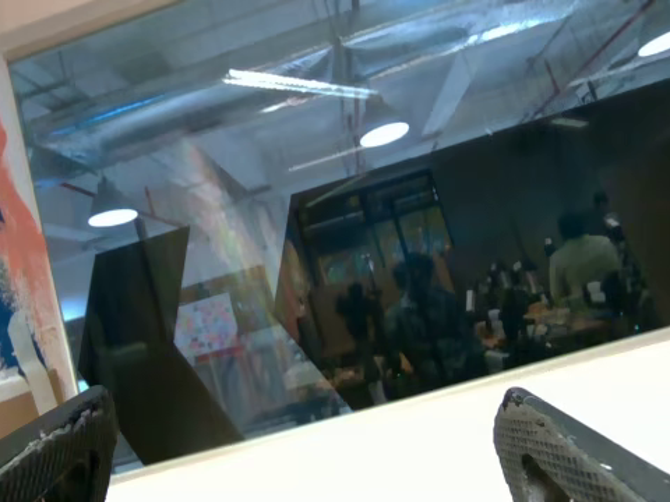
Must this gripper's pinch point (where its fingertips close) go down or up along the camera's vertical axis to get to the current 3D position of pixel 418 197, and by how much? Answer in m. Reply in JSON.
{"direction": "up", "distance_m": 0.135}

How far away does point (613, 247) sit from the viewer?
2.775 ft

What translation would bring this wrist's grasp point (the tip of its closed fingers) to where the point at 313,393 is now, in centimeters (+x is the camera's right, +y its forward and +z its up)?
(-3.4, 75.5, -23.5)

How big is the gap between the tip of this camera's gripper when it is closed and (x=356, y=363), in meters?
0.777

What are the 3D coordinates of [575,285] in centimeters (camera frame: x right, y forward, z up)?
(43.0, 84.4, -6.2)

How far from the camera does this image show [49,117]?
91.8 cm

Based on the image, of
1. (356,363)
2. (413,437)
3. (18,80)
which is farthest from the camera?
(18,80)

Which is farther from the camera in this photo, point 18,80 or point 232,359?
point 18,80

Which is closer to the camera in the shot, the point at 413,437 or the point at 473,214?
the point at 413,437

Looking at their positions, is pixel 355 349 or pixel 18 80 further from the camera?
pixel 18 80

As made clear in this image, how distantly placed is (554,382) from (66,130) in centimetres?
106.6

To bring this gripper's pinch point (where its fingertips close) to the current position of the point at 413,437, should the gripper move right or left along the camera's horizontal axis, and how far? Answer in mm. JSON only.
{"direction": "right", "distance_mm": 142}

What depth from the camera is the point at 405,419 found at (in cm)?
82.1

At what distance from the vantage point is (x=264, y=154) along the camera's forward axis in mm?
896

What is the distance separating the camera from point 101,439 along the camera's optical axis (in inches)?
3.58

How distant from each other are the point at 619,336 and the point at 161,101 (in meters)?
0.981

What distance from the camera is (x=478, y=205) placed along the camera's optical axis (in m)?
0.865

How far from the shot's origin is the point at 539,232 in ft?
2.805

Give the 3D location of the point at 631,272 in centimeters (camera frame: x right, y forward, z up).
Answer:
(52.5, 84.0, -3.9)

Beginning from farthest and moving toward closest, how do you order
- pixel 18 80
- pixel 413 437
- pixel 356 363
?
pixel 18 80 > pixel 356 363 > pixel 413 437

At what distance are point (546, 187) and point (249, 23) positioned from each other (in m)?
0.668

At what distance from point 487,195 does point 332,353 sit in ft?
1.352

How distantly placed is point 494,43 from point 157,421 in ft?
3.191

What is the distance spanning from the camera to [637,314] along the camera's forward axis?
83.3 centimetres

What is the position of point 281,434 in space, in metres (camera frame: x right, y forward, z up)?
(-0.102, 0.847, -0.346)

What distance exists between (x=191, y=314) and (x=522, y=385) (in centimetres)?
62.0

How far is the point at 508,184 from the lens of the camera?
864mm
